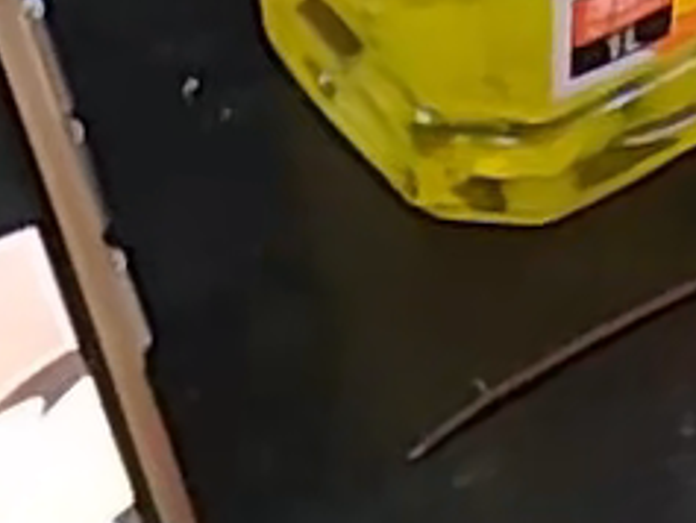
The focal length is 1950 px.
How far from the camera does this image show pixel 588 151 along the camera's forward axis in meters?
0.29

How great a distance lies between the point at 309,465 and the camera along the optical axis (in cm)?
27.5

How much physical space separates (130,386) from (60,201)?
0.91 inches

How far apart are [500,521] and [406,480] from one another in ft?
0.05

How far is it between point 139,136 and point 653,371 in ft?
0.30

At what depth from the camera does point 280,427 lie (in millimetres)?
279

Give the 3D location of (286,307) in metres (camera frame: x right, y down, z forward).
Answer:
(-0.009, 0.007, 0.292)

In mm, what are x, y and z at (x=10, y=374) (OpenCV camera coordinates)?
(-29, 10, 173)

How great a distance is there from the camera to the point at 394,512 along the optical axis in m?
0.27

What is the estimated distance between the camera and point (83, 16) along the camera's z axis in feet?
1.07

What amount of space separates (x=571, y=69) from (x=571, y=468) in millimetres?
56

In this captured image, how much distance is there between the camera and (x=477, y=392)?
28.0 cm

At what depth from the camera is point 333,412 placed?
0.920 ft

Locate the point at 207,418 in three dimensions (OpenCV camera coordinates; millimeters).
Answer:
(-20, 22, 280)

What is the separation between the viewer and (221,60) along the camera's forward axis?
32.4 cm

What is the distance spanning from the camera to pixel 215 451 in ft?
0.91

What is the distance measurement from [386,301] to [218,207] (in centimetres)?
3.2

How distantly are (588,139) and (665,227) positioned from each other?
18 mm
